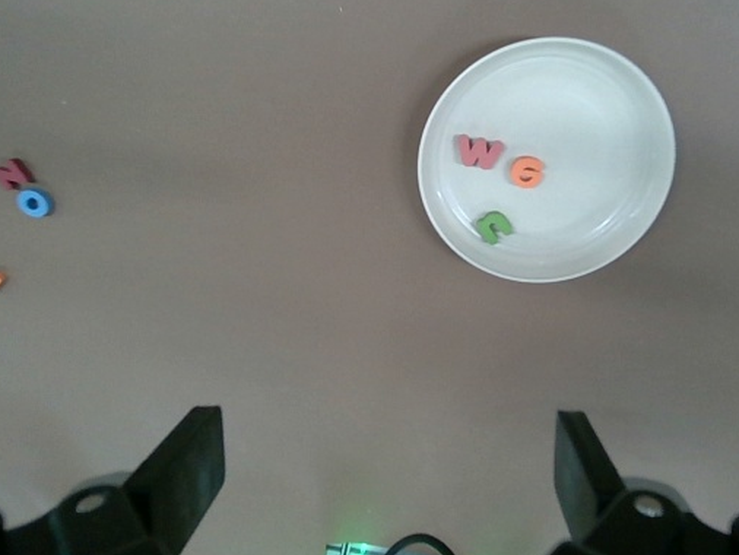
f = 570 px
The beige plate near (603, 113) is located 341 millimeters from the end effector's fingertips.
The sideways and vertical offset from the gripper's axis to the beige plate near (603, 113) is 148 millimeters right and 108 millimeters up.
